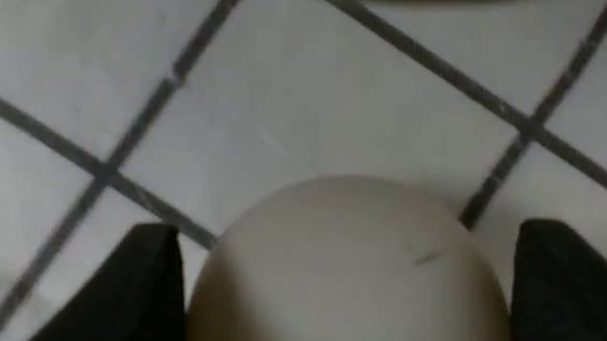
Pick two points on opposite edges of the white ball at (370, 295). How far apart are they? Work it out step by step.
True span ≈ 3.4 cm
Endpoints: (193, 295), (502, 295)
Span in pixels = 502 − 193 = 309 px
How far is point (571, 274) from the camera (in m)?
0.098
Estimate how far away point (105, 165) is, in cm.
13.6
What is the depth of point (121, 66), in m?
0.137
